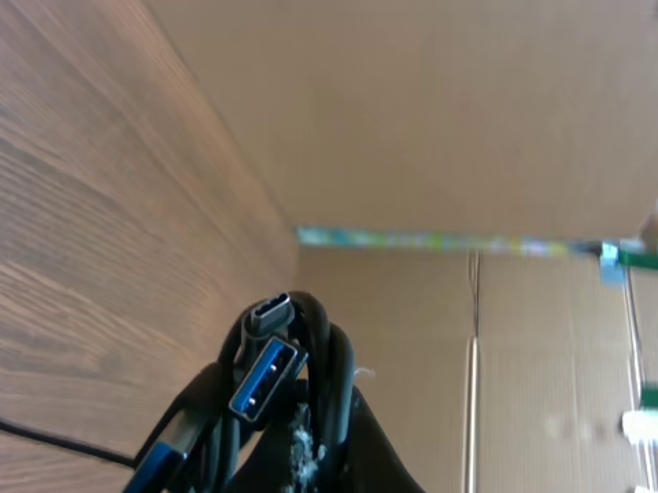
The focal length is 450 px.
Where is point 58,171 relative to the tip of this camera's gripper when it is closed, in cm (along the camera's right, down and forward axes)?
(-28.0, -11.1, 36.5)

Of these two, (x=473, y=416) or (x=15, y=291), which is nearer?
(x=15, y=291)

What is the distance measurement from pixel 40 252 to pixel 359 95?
46.6 centimetres

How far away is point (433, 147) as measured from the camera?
74.9 centimetres

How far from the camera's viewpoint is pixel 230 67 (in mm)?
657

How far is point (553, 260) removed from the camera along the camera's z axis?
97.4 cm

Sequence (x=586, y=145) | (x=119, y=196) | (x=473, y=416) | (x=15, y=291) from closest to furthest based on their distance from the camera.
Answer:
(x=15, y=291), (x=119, y=196), (x=586, y=145), (x=473, y=416)

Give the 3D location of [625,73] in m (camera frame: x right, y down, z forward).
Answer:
(0.376, -0.220, 0.555)

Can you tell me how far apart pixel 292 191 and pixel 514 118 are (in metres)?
0.462

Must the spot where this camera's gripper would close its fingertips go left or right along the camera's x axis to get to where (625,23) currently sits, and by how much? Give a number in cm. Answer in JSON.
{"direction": "right", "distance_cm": 33.8}

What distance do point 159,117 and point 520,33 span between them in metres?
0.476

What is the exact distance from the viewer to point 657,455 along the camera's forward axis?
0.781 meters

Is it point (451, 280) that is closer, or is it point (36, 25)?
point (36, 25)

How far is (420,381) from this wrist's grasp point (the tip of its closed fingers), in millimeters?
897

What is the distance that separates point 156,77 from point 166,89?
23 millimetres

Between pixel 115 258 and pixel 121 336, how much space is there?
9.9 cm

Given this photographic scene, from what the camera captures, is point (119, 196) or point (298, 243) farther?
point (298, 243)

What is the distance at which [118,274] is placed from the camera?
21.55 inches

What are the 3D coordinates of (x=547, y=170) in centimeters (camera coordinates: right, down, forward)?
(37.3, -13.0, 75.3)

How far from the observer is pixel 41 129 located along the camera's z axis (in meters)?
0.442

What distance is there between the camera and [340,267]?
1102 mm

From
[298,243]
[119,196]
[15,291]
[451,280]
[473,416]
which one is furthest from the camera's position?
[298,243]

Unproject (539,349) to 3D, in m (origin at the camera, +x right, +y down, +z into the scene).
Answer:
(0.430, 0.212, 0.902)

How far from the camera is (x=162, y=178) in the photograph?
24.44 inches

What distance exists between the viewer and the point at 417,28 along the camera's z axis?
0.551m

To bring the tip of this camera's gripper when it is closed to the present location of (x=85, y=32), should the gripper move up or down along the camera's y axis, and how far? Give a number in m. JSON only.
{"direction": "up", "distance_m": 0.269}

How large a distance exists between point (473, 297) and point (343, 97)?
543 mm
